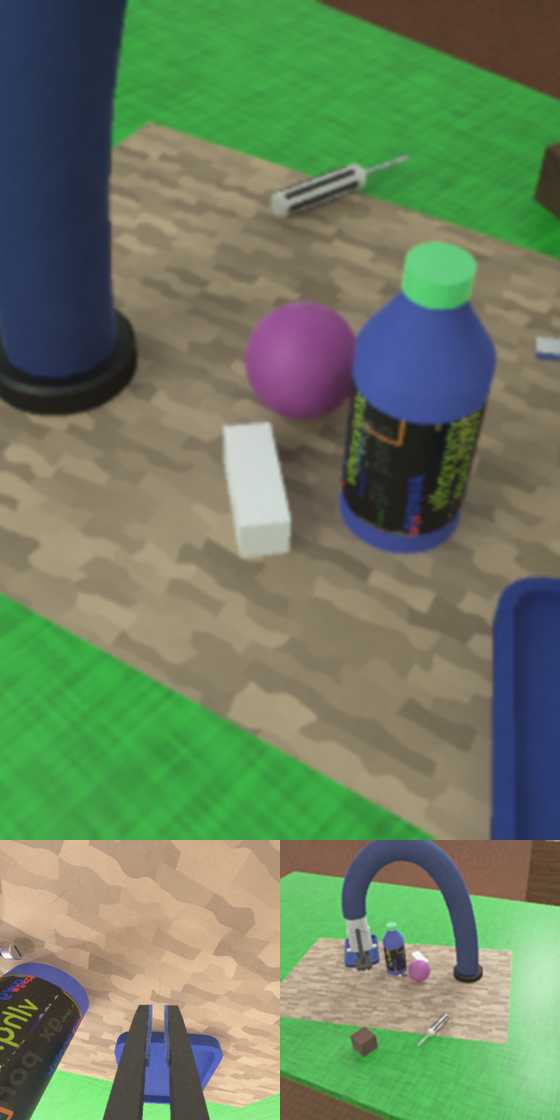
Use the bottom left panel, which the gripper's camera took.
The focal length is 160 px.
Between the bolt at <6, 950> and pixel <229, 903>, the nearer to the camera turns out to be pixel <229, 903>.
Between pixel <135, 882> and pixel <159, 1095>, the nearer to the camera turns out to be pixel <135, 882>.
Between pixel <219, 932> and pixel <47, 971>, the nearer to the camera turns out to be pixel <219, 932>.
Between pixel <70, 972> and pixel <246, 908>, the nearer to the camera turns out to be pixel <246, 908>.
